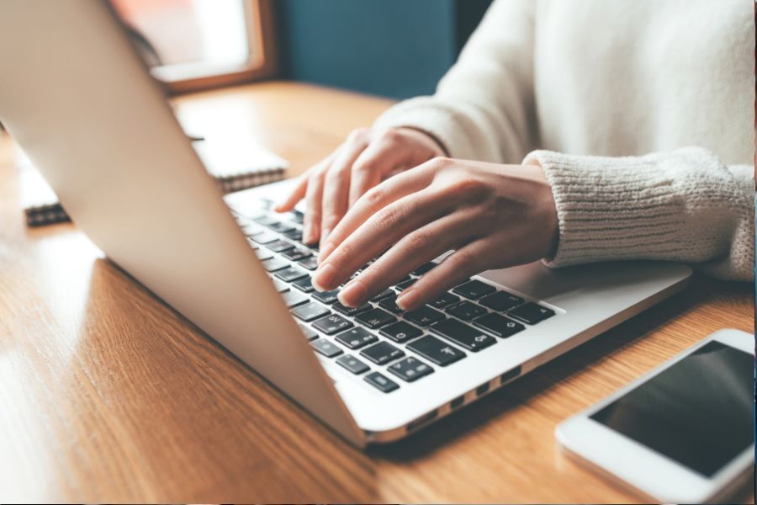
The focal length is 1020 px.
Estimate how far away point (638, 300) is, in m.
0.571
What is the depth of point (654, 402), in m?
0.483
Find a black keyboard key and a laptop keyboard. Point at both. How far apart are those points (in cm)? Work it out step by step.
Black keyboard key: at (463, 334), depth ~ 53.4 cm
Laptop keyboard: at (381, 317), depth ~ 55.7 cm
Gap across the image ~ 4.3 cm
Depth gap = 55.7 - 53.4 = 2.3 cm
Straight-line distance = sqrt(gap across the image**2 + depth gap**2) = sqrt(4.3**2 + 2.3**2) = 4.9 cm
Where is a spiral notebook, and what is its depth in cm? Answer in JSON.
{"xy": [212, 154], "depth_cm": 95.2}
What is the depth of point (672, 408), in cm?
47.7
